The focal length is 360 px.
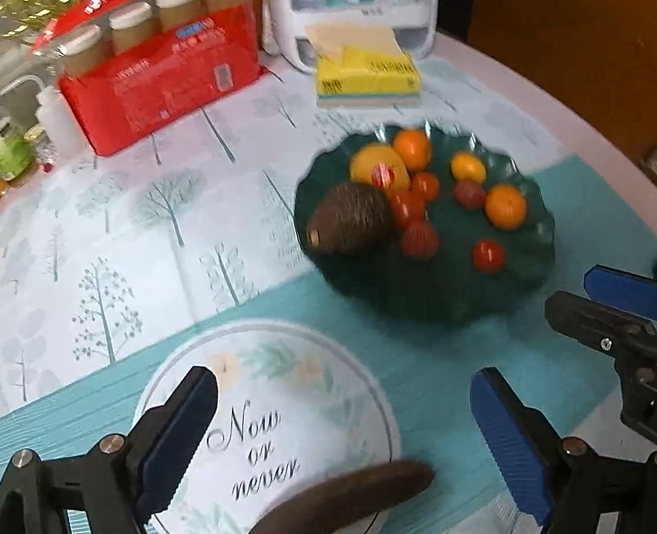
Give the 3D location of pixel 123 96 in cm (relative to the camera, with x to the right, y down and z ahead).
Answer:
(-26.5, -22.1, 36.3)

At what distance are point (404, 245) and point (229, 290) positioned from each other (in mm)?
149

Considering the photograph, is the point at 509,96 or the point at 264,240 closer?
the point at 264,240

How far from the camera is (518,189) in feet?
1.022

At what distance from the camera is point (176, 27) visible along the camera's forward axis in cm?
33.9

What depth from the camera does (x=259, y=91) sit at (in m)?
0.476

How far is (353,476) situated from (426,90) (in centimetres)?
48.6

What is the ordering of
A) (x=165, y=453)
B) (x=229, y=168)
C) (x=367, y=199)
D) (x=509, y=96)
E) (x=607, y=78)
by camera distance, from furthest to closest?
(x=607, y=78) > (x=509, y=96) > (x=229, y=168) > (x=367, y=199) > (x=165, y=453)

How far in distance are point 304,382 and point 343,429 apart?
1.77 inches

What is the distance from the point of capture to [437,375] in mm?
240

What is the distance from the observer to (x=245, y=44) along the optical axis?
0.428 meters

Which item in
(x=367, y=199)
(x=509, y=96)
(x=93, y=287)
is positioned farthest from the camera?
(x=509, y=96)

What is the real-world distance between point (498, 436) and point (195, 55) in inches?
19.71

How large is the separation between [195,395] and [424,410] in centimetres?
18.1

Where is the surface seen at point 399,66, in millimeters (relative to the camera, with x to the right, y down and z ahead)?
(88, -258, 397)

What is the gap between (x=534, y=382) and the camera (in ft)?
0.747

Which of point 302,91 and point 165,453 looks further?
point 302,91

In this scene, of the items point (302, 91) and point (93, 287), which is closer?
point (93, 287)

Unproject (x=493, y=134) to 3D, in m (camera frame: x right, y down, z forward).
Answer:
(0.207, -0.170, 0.394)

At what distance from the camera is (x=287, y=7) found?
39.2 centimetres

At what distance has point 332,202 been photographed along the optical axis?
263 millimetres

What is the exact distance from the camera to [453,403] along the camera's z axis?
0.745 feet

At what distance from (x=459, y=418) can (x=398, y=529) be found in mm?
89
